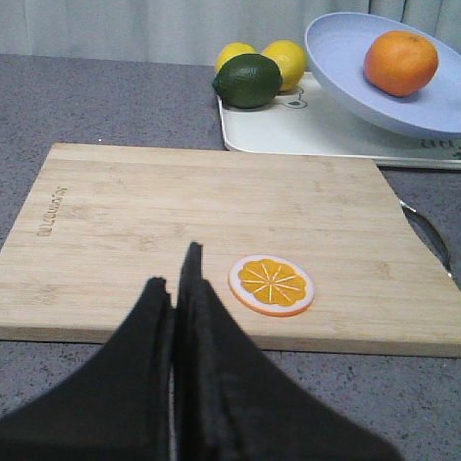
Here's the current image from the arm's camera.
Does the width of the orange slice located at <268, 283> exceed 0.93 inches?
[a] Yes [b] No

a

